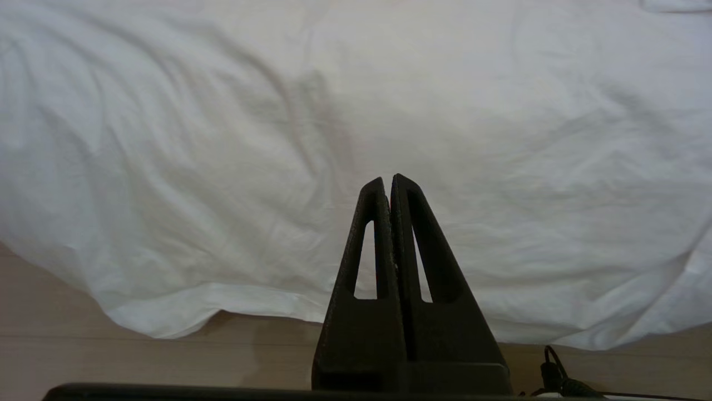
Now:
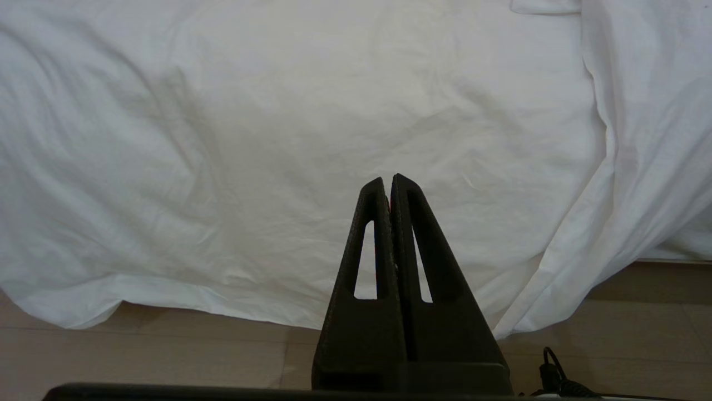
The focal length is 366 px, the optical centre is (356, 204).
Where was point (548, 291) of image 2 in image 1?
[693, 294]
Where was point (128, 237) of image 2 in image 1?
[238, 245]
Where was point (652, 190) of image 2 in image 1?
out of view
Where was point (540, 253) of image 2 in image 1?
[684, 254]
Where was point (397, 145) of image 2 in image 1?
[541, 147]
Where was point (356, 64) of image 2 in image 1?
[497, 66]
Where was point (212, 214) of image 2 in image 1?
[326, 221]
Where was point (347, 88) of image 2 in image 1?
[491, 91]
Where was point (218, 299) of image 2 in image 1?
[315, 307]
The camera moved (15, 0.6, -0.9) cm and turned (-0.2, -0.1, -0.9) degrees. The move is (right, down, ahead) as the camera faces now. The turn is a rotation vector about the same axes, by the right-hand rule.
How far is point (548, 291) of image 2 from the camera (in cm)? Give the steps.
In image 1: (693, 294)
Lens distortion: small
Corrected for the turn = (693, 294) rotated by (0.2, 0.1, 0.9) degrees = (692, 298)
Parallax in x = 692 - 548 = 144 px
Pixels from centre = 692 - 356 = 336 px
Depth = (focal length * move right - pixels from centre * move ahead) / parallax = (366 * 15 - 336 * (-0.9)) / 144 = (5490 - (-302.4)) / 144 = 5792.4 / 144 = 40.2 cm
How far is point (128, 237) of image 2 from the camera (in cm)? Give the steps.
In image 1: (238, 245)
Lens distortion: small
Corrected for the turn = (238, 245) rotated by (0.2, 0.1, 0.9) degrees = (238, 242)
Parallax in x = 238 - 128 = 110 px
Pixels from centre = 238 - 356 = -118 px
Depth = (focal length * move right - pixels from centre * move ahead) / parallax = (366 * 15 - (-118) * (-0.9)) / 110 = (5490 - 106.2) / 110 = 5383.8 / 110 = 48.9 cm
